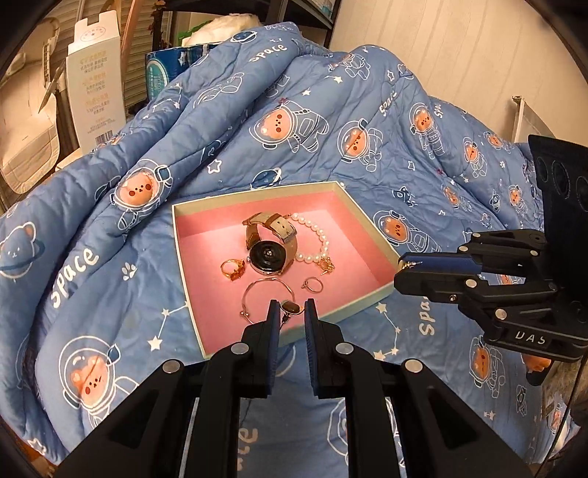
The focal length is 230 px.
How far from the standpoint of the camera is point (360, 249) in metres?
0.27

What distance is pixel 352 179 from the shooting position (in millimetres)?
364

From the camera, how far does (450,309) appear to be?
24.1 centimetres

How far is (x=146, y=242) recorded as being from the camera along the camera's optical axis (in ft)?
0.69

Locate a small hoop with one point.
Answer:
(313, 284)

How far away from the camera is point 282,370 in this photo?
17.0 centimetres

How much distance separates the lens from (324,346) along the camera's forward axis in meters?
0.08

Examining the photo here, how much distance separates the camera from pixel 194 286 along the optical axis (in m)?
0.20

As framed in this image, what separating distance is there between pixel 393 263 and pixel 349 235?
7.5cm

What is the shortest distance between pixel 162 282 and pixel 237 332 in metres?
0.09

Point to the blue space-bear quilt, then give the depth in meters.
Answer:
(349,110), 0.310 meters

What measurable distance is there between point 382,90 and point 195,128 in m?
0.32

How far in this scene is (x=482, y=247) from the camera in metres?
0.12

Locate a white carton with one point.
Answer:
(95, 92)

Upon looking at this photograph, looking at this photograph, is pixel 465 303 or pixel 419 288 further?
pixel 419 288

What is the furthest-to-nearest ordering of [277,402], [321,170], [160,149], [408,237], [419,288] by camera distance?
[321,170] → [408,237] → [160,149] → [277,402] → [419,288]

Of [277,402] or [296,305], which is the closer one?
[277,402]

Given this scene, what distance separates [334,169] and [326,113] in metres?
0.10

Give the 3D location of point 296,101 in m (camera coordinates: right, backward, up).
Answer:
(0.004, -0.275, 0.209)

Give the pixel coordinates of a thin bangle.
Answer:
[266,294]

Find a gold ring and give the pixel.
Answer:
(232, 269)

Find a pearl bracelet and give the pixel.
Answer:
(316,239)

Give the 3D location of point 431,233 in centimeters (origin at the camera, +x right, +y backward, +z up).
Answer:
(23.4, -33.1, 2.4)
